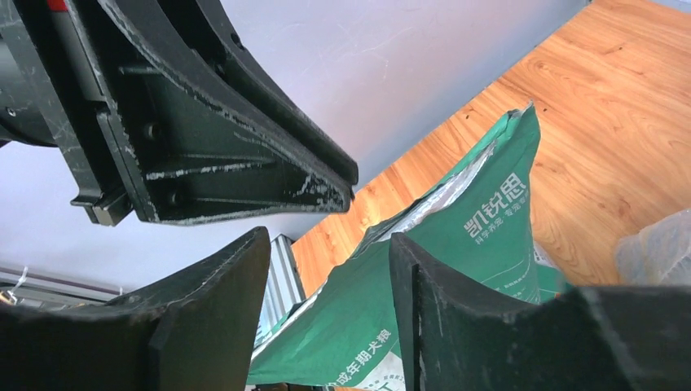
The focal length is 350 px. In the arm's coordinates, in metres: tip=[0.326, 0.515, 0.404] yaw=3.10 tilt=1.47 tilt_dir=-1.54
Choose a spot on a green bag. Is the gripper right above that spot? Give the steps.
Green bag: pixel (332, 346)
Going straight down, the gripper lands at: (356, 253)
Gap right in the picture ≈ -0.049 m
Gap up in the picture ≈ -0.031 m
Picture right, in the arm's axes = (cos(yaw), sin(yaw)) = (cos(3.10), sin(3.10)) = (-0.999, 0.042)
Picture up, in the arm's axes = (-sin(yaw), cos(yaw)) = (-0.042, -0.999)
Move = gap right · picture right + gap up · picture up = -0.049 · (-0.999, 0.042) + (-0.031) · (-0.042, -0.999) = (0.050, 0.029) m
Target = tip + move = (0.326, 0.515) + (0.050, 0.029) = (0.376, 0.544) m
Length of the move = √(0.050² + 0.029²) = 0.058 m
Lined up (within 0.02 m)? 0.058 ≥ 0.02, so no
